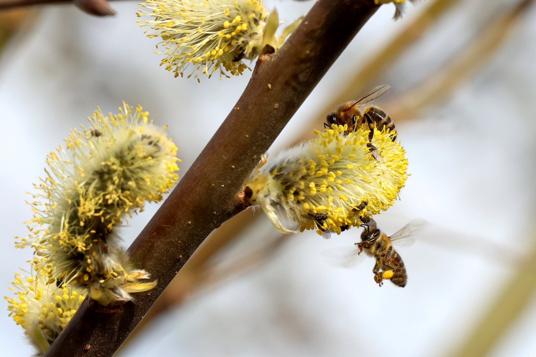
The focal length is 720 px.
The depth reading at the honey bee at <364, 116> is 15 centimetres.
